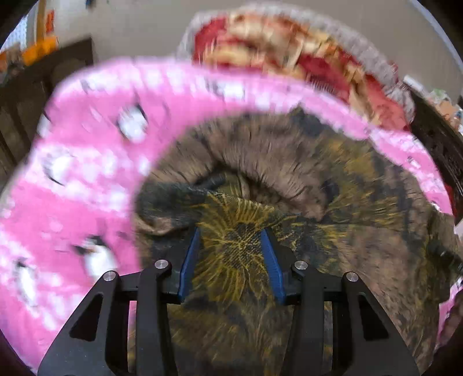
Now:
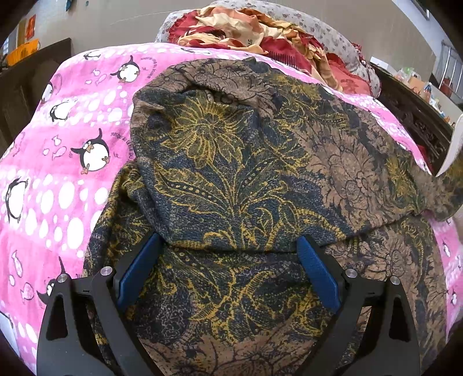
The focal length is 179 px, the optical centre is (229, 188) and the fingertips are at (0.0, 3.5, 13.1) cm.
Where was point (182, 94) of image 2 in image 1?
[202, 186]
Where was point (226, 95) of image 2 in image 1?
[266, 188]
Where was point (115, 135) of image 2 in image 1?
[121, 235]
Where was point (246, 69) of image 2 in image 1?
[293, 132]
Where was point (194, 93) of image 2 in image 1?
[221, 182]
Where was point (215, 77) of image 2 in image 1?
[252, 150]
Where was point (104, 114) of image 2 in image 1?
[104, 193]
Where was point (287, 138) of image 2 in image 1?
[329, 257]
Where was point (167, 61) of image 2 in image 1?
[185, 110]
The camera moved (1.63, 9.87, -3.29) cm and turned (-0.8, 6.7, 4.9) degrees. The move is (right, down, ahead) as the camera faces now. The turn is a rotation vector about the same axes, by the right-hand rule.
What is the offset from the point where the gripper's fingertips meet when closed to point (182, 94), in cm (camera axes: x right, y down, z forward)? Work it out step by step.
Same point in image 1: (202, 186)
Lens distortion: too large to triangulate
Depth ≈ 16.5 cm
Right of the camera ≈ -4.9 cm
Down from the camera ≈ -10.0 cm
From the fingertips = (right, down, depth) − fingertips = (-4.9, -10.0, 16.5) − (0.0, 3.5, 13.1) = (-4.9, -13.5, 3.4) cm
If I closed now, would that point be between the fingertips? no
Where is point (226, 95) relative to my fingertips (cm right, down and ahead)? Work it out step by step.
Same point in image 1: (266, 188)
Lens distortion: too large to triangulate
Depth ≈ 17.6 cm
Right of the camera ≈ -0.3 cm
Down from the camera ≈ -10.2 cm
From the fingertips = (right, down, depth) − fingertips = (-0.3, -10.2, 17.6) − (0.0, 3.5, 13.1) = (-0.3, -13.7, 4.5) cm
If I closed now, would that point be between the fingertips? no
